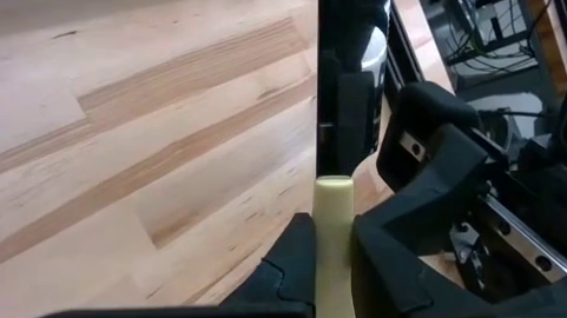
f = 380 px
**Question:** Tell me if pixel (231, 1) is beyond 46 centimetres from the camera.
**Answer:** no

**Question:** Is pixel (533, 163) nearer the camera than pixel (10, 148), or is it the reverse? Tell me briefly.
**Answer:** Measured from the camera, the closer of pixel (533, 163) and pixel (10, 148) is pixel (533, 163).

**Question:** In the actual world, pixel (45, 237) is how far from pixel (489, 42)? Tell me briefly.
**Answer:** The real-world distance between pixel (45, 237) and pixel (489, 42) is approximately 274.2 centimetres.

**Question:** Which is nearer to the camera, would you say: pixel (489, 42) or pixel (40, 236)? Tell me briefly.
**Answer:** Of pixel (489, 42) and pixel (40, 236), the camera is closer to pixel (40, 236).

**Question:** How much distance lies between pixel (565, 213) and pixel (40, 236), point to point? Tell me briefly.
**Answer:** As the crow flies, pixel (565, 213) to pixel (40, 236) is 26.7 centimetres.

